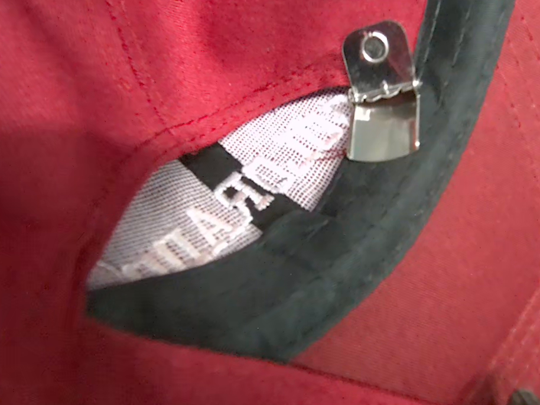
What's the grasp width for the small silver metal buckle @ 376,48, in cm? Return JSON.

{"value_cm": 1.7}

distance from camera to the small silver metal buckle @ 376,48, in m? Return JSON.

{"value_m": 0.098}

